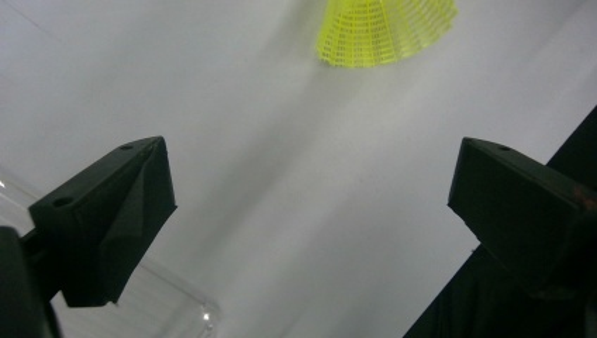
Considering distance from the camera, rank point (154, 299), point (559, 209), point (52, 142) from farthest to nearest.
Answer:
point (154, 299) > point (52, 142) > point (559, 209)

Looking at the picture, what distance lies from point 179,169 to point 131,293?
0.079 meters

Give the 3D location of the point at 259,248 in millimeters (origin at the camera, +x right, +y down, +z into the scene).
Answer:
(-24, 48, 187)

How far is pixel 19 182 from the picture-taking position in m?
0.159

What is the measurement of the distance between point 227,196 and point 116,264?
0.112 metres

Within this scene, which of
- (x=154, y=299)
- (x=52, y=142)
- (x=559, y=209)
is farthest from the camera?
(x=154, y=299)

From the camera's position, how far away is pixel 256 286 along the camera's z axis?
19.0 centimetres

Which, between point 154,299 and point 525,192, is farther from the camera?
point 154,299

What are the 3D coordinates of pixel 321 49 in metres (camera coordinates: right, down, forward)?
(0.013, -0.068, 0.174)

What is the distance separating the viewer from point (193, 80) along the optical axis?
0.166 m

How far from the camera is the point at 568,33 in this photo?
19.9cm

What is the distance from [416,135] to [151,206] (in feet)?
0.531

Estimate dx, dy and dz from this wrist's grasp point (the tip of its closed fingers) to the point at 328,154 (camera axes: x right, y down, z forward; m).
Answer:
(0.013, -0.004, 0.077)

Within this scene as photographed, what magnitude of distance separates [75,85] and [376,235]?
19.2 centimetres

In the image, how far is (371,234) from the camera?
0.198 metres

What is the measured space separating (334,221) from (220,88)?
0.343 ft

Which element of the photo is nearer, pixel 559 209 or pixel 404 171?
pixel 559 209

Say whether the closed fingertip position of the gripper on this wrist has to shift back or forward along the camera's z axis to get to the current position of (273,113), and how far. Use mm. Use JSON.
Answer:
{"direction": "forward", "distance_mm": 68}

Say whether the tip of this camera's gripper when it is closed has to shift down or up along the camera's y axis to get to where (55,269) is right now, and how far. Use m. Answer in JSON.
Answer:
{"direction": "down", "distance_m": 0.024}

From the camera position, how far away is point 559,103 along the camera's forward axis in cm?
20.6

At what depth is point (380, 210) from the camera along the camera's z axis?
19.6 centimetres

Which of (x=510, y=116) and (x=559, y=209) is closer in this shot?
(x=559, y=209)

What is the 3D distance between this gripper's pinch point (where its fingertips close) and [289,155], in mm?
74

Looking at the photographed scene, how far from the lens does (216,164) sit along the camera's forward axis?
0.573 ft

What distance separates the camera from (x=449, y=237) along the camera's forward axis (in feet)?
0.681

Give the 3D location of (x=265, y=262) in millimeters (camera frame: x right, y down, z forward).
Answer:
(-21, 58, 189)

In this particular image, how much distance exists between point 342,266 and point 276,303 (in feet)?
0.158
